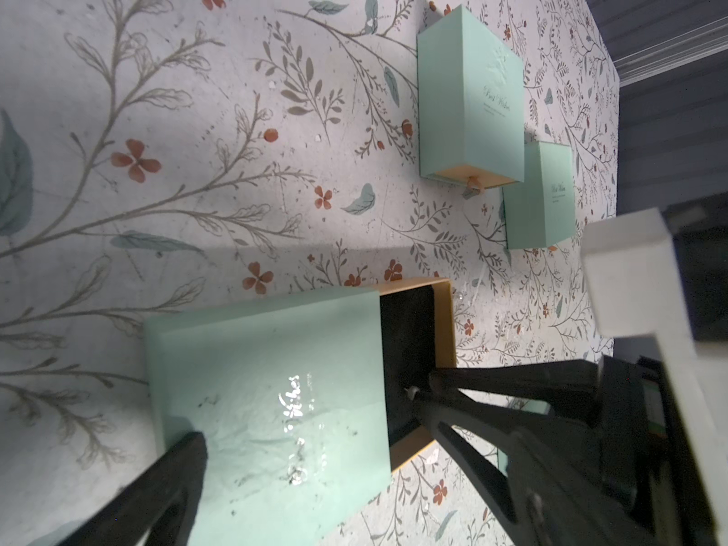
Comparing the spot at [512, 226] and the sleeve at pixel [267, 396], the more distant object is the spot at [512, 226].
The straight-line distance between the spot at [177, 408] and the sleeve at pixel [267, 396] is 1 inch.
The spot at [58, 391] has a depth from the camera of 4 inches.
The picture puts the spot at [177, 408] at a depth of 3 inches.
From the viewpoint of this photo, the spot at [248, 245] is 5 inches away.
Relative to the camera, the spot at [250, 245] sits at a depth of 5 inches.
As the crow flies, the spot at [401, 190] to the spot at [512, 226] is 6 inches.
The z-distance from the camera to the spot at [476, 194] is 11 inches.
